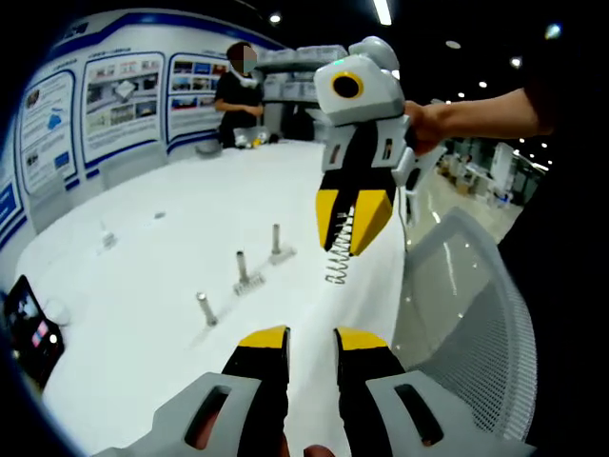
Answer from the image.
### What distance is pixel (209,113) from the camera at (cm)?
206.5 centimetres

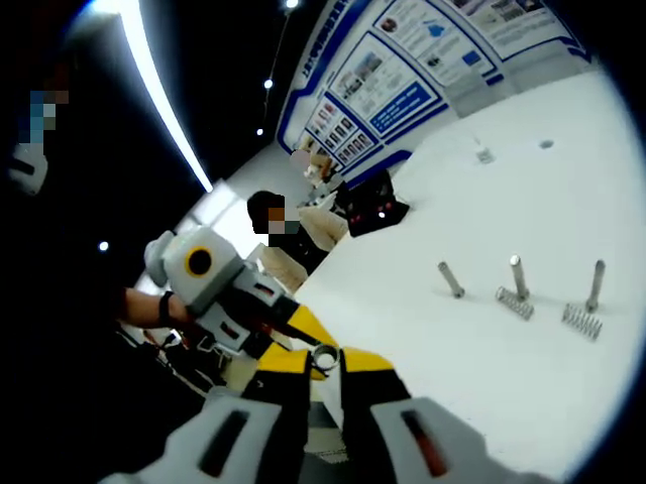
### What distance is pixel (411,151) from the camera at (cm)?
244.9 centimetres

